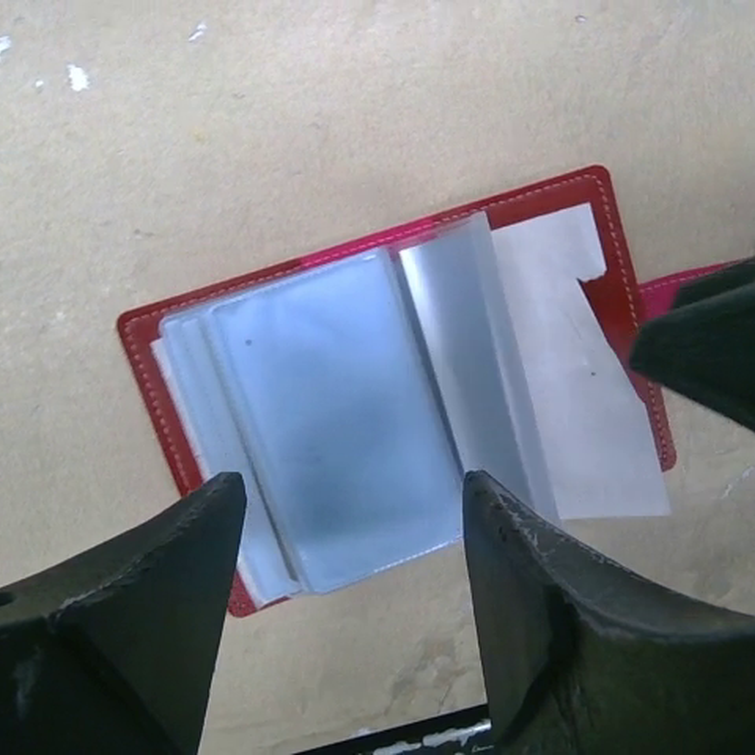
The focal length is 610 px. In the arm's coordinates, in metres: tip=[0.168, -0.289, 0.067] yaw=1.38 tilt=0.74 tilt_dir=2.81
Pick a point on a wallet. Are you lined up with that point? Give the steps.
Wallet: at (354, 373)
Spot straight below the gripper: (341, 450)
Error right in the image: about 0.005 m
Error up in the image: about 0.023 m
Image right, in the arm's axes = (cos(yaw), sin(yaw)) = (cos(1.38), sin(1.38)) = (0.190, 0.982)
Image up, in the arm's axes = (-sin(yaw), cos(yaw)) = (-0.982, 0.190)
Move = error right * image right + error up * image up = 0.005 * (0.190, 0.982) + 0.023 * (-0.982, 0.190) = (-0.022, 0.009) m
Goal = tip + move = (0.168, -0.289) + (-0.022, 0.009) = (0.146, -0.280) m
Distance to move = sqrt((-0.022)^2 + 0.009^2) = 0.024 m
Lined up (within 0.02 m)? 0.024 >= 0.02, so no
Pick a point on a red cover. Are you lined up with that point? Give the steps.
Red cover: at (614, 294)
Spot straight below the gripper: (341, 450)
Error right in the image: about 0.092 m
Error up in the image: about 0.048 m
Image right, in the arm's axes = (cos(yaw), sin(yaw)) = (cos(1.38), sin(1.38)) = (0.190, 0.982)
Image up, in the arm's axes = (-sin(yaw), cos(yaw)) = (-0.982, 0.190)
Move = error right * image right + error up * image up = 0.092 * (0.190, 0.982) + 0.048 * (-0.982, 0.190) = (-0.030, 0.099) m
Goal = tip + move = (0.168, -0.289) + (-0.030, 0.099) = (0.138, -0.190) m
Distance to move = sqrt((-0.030)^2 + 0.099^2) = 0.103 m
Lined up (within 0.02 m)? 0.103 >= 0.02, so no
